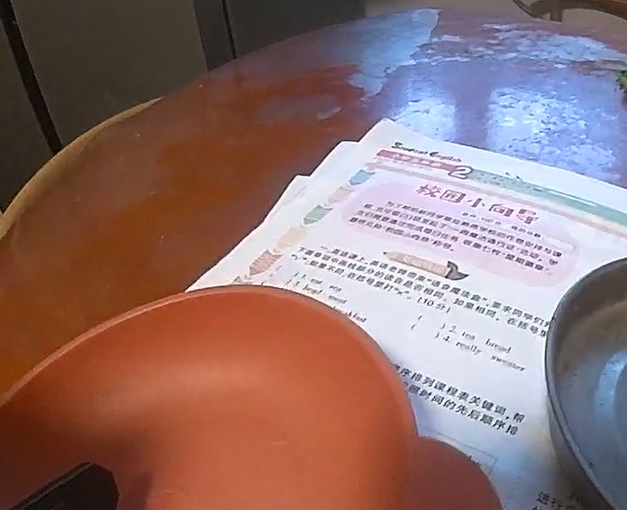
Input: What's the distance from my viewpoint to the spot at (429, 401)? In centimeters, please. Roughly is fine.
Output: ~16cm
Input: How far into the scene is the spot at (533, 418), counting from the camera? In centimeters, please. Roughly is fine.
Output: ~15cm
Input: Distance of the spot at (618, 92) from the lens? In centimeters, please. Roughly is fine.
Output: ~37cm
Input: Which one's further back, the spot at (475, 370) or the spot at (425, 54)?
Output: the spot at (425, 54)
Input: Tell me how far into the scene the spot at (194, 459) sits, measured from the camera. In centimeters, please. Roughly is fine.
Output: ~15cm
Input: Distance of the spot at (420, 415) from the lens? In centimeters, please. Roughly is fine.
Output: ~16cm
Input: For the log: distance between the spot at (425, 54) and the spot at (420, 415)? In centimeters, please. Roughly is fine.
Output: ~39cm
